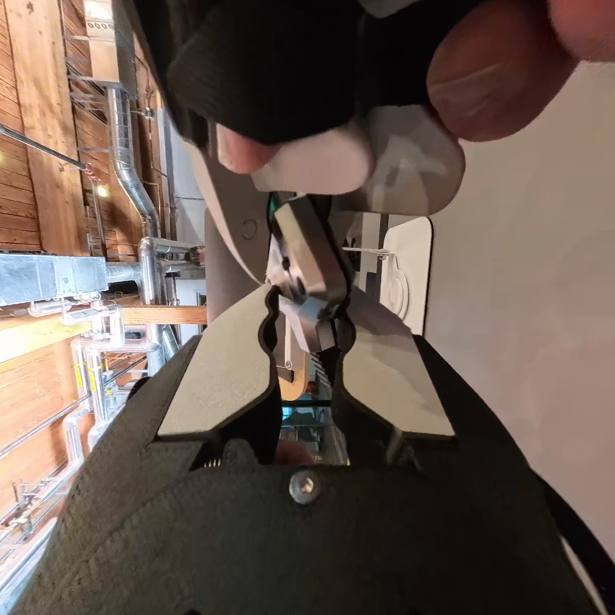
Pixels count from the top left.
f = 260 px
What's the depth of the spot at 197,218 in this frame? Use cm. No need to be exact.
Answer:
Roughly 447 centimeters.
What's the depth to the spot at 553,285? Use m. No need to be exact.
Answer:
Roughly 0.17 meters.
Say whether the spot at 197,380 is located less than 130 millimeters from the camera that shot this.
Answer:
Yep.
